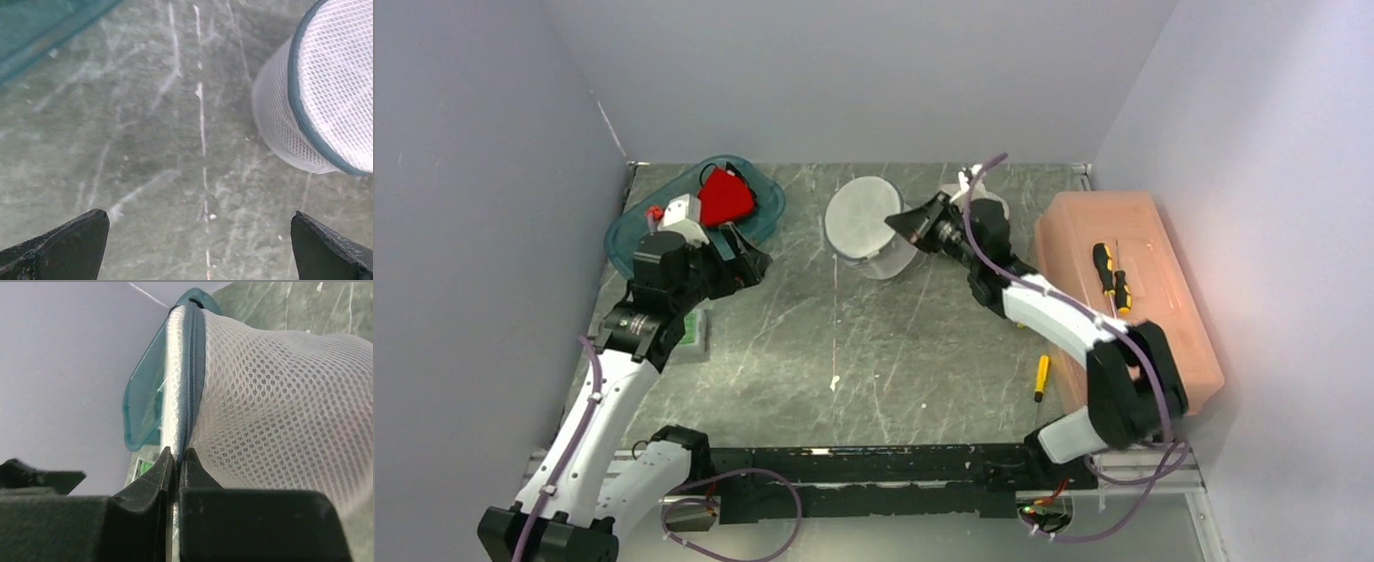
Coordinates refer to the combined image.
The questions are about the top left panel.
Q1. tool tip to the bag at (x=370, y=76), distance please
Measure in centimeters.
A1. 20.1

